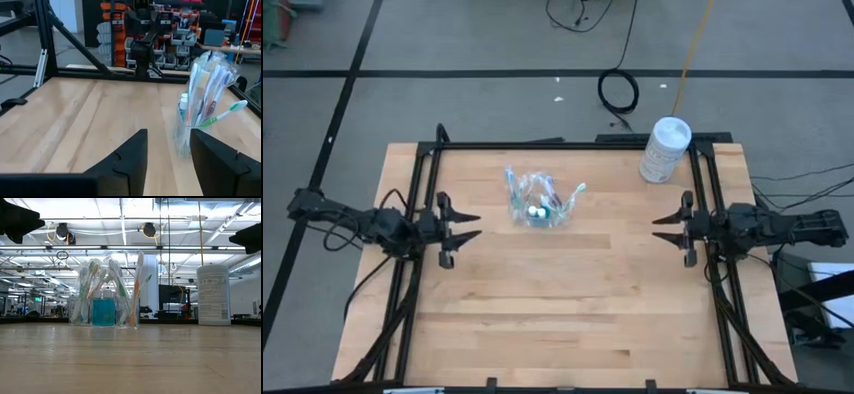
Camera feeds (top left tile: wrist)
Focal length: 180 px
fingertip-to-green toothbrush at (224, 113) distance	23cm
